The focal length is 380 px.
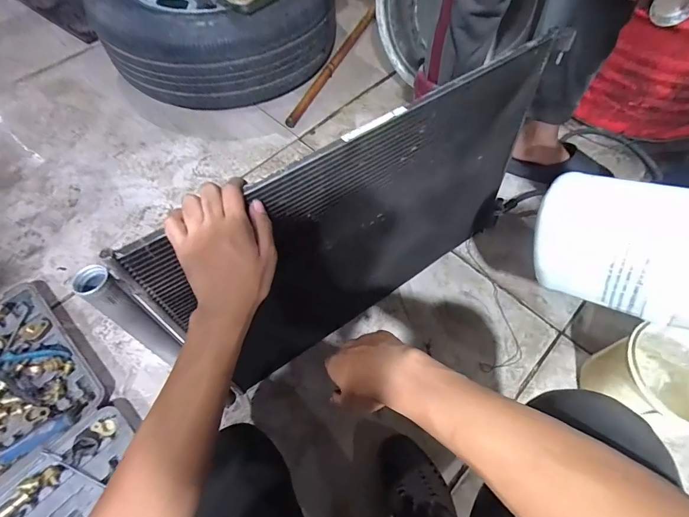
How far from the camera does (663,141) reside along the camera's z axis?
1.005 metres

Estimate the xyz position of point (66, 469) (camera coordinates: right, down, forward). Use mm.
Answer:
(-475, 361, 650)

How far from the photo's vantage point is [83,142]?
3.567 ft

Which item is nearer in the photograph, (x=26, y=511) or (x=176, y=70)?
(x=26, y=511)

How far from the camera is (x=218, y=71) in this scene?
1.024m

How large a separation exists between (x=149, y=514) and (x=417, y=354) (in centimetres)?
24.0

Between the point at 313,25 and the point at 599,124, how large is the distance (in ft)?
2.814

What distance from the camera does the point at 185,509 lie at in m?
0.299

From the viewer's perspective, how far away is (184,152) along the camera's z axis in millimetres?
1042

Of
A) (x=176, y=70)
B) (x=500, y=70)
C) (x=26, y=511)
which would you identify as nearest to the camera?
(x=500, y=70)

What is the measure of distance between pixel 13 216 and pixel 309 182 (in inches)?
35.39

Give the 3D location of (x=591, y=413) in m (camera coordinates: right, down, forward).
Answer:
(0.202, 0.126, 0.311)

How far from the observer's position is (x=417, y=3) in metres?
1.162

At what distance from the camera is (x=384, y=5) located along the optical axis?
1050 millimetres

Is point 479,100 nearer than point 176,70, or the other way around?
point 479,100

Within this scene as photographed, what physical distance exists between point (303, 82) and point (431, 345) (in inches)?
33.02

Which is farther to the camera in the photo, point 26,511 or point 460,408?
point 26,511

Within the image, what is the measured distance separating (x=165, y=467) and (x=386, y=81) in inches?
46.84

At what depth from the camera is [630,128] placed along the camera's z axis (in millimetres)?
1039

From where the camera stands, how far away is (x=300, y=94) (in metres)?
1.132

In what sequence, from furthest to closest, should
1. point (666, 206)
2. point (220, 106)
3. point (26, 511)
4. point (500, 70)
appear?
point (220, 106)
point (26, 511)
point (500, 70)
point (666, 206)

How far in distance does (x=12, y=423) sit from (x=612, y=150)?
1495mm

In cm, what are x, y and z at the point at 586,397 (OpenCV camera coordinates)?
(20.9, 12.0, 32.9)
